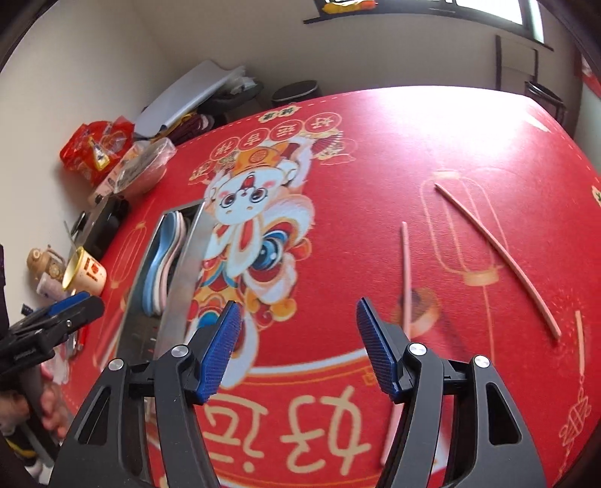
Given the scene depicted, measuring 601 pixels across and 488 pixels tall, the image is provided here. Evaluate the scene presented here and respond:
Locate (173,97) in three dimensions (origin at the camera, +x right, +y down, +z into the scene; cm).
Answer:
(-55.0, -67.9, 76.3)

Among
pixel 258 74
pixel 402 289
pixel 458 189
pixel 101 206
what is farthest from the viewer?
pixel 258 74

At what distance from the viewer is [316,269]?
229 mm

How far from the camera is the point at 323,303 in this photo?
0.208 meters

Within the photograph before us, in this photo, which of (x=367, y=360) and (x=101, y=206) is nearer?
(x=367, y=360)

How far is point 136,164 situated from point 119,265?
287 mm

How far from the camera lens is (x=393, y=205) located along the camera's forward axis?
238 mm

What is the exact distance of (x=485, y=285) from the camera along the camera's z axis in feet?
0.519

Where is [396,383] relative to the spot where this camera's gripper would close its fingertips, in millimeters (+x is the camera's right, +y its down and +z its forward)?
(31, 7, -69)

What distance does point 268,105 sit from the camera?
110.7 cm

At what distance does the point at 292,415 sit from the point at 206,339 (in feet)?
0.441

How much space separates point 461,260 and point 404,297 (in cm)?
7.0

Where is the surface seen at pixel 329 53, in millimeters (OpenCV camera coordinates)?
(159, -952, 822)

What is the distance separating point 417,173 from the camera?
0.821 feet

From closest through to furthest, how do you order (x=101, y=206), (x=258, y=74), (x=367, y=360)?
1. (x=367, y=360)
2. (x=101, y=206)
3. (x=258, y=74)

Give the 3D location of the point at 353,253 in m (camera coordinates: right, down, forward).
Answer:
(0.056, 0.004, 0.224)

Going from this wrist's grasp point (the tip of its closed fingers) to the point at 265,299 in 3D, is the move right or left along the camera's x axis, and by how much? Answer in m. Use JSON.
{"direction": "left", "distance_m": 0.032}

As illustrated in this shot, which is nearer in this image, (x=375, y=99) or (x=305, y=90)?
(x=375, y=99)

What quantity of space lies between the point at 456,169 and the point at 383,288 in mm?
191

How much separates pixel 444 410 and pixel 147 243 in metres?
0.485

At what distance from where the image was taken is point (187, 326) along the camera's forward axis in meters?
0.242

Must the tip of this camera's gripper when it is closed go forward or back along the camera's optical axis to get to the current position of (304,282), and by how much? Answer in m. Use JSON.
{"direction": "forward", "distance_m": 0.096}

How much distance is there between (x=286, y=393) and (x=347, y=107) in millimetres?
476

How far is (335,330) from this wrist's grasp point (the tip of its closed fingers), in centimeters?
7.7

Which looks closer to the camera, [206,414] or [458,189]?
[206,414]

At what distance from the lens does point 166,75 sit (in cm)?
84.4

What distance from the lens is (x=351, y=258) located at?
0.222m
